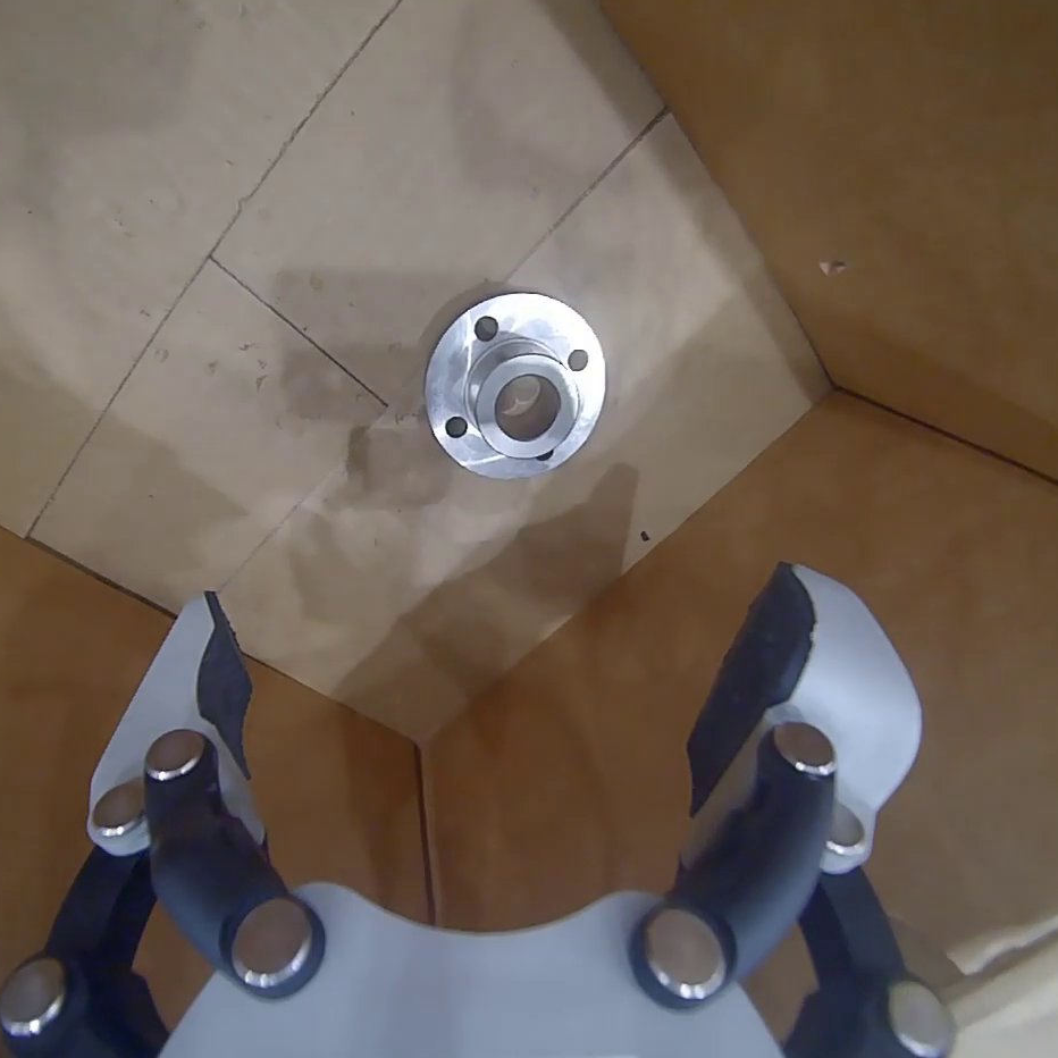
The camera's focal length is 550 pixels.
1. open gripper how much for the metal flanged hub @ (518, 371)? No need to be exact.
roughly 6 centimetres
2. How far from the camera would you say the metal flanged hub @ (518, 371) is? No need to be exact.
Around 16 centimetres.
